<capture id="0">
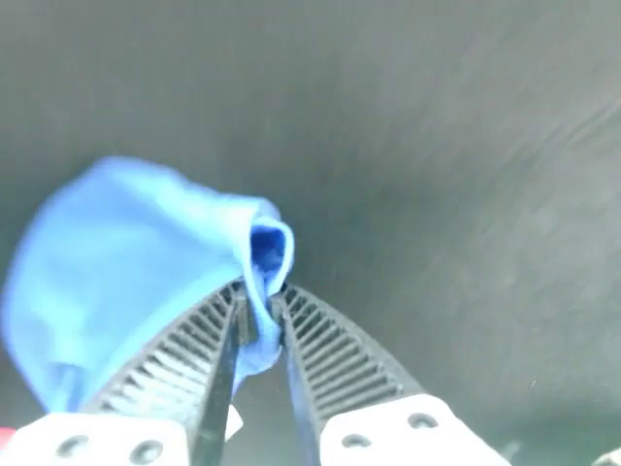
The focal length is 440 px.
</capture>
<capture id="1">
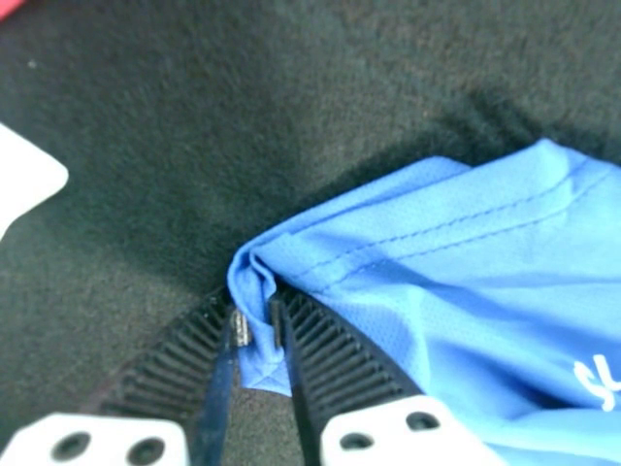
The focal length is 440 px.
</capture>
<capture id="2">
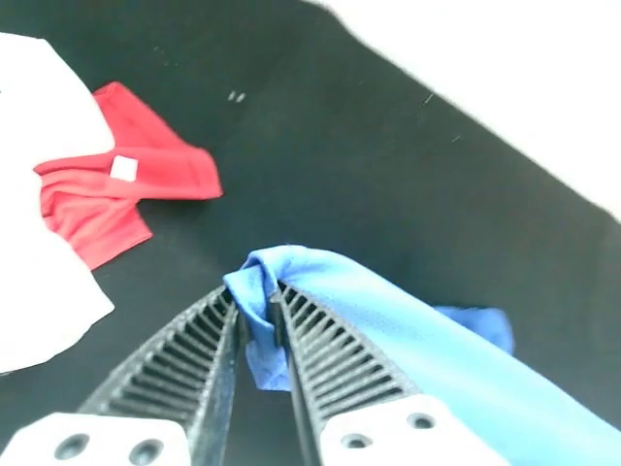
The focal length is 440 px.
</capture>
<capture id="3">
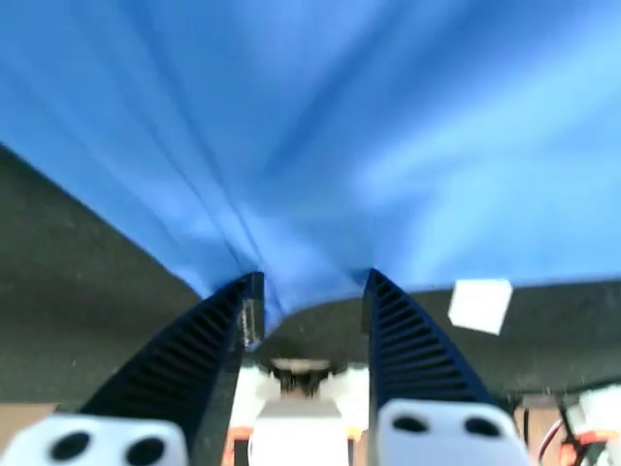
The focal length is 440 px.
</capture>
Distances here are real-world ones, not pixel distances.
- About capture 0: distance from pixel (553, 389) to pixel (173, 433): 26 cm
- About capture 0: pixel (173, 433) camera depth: 7 cm
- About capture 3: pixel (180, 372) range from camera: 9 cm
